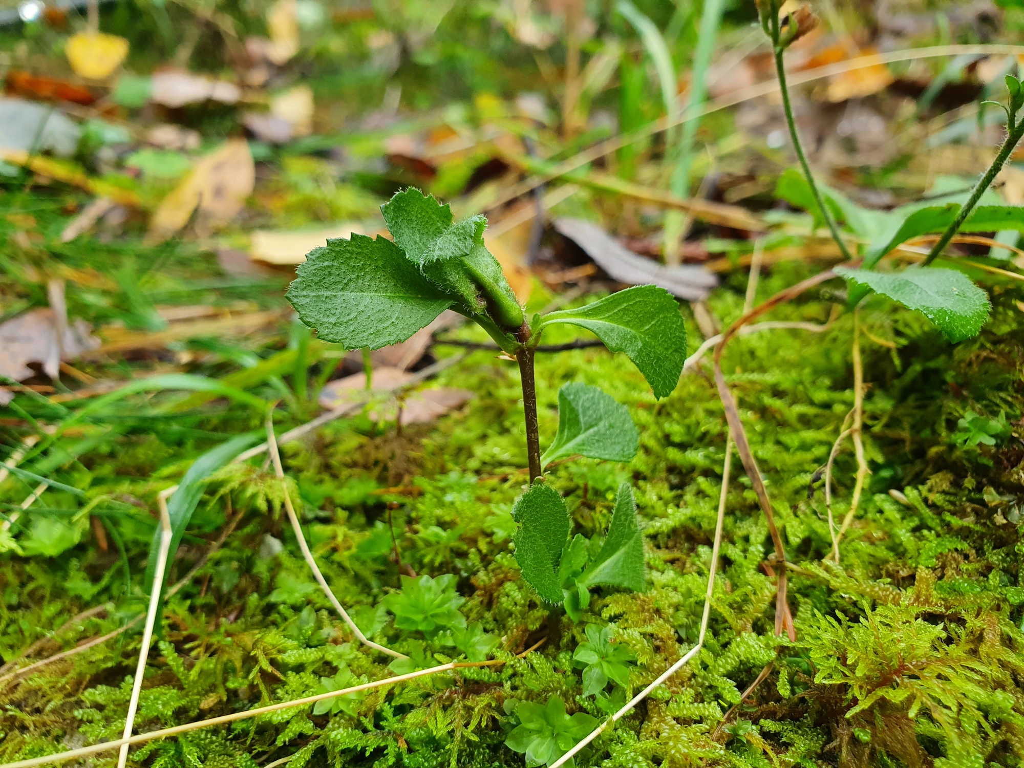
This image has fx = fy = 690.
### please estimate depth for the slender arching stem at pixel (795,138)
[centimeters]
14.1 cm

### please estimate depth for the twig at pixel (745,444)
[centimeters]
12.7 cm

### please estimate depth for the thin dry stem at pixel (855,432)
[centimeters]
13.1 cm

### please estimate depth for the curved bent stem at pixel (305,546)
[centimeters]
12.1 cm

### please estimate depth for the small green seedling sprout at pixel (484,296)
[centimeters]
9.6 cm

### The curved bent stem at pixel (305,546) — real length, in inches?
1.9 in

